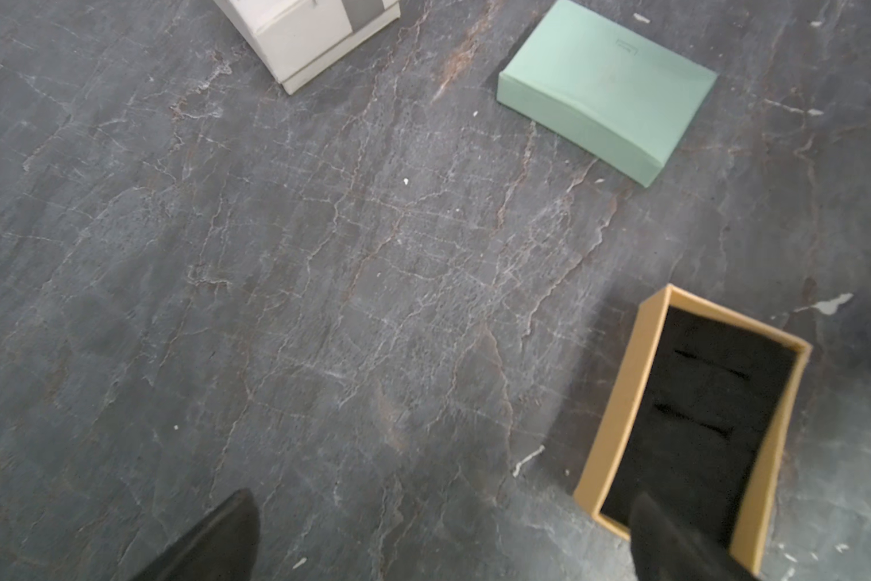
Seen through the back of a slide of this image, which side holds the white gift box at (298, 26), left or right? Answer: Right.
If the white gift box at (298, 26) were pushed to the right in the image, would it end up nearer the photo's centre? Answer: Yes.
